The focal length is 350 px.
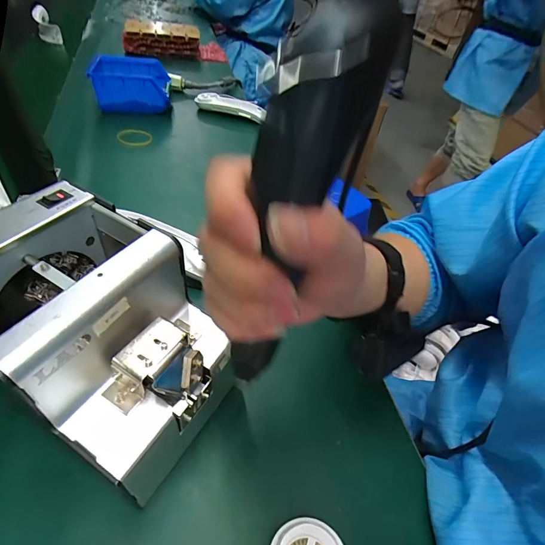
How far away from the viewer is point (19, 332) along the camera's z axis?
0.602 feet

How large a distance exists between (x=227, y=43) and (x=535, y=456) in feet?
4.94

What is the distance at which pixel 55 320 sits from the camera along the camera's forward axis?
19.0 centimetres

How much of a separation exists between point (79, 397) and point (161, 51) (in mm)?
978

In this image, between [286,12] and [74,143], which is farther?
[286,12]

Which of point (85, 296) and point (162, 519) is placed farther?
point (162, 519)

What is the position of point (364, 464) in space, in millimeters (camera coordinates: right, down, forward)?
(77, 162, 295)

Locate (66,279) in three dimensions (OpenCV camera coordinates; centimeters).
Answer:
(-13.6, 0.5, 23.0)

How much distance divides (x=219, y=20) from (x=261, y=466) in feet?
4.78

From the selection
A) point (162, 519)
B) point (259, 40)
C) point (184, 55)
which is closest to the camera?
point (162, 519)

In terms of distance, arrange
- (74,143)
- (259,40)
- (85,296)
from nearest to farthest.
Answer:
(85,296)
(74,143)
(259,40)

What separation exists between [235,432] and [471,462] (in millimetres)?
189

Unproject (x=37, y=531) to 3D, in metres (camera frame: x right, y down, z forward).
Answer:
(-0.169, 0.186, 0.251)

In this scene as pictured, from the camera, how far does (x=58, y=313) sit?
19.4 cm

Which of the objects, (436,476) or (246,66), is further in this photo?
(246,66)

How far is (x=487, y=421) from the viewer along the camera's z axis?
266 millimetres

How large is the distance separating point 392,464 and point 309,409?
0.08m

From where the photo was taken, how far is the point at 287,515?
0.28 metres

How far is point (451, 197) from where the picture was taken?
0.30m

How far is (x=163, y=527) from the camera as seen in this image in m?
0.26

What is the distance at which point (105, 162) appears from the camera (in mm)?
589

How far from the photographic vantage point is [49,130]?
65.4 centimetres

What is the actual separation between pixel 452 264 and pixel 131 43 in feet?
3.21
